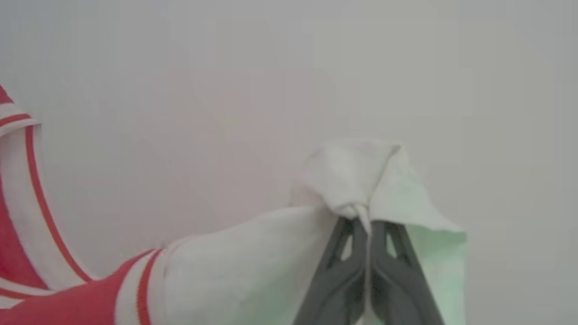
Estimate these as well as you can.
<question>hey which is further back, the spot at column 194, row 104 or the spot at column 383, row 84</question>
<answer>spot at column 194, row 104</answer>
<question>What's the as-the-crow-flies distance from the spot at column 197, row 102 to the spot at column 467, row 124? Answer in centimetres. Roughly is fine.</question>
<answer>28</answer>
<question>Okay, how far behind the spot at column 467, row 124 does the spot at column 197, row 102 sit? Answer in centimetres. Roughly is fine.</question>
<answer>8</answer>
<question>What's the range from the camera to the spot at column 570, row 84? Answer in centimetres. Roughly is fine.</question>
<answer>31</answer>
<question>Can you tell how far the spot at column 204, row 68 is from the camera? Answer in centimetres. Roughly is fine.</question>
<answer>42</answer>
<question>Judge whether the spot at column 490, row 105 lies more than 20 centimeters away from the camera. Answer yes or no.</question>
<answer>yes</answer>
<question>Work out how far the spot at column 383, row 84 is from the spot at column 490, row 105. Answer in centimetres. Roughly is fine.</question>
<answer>11</answer>
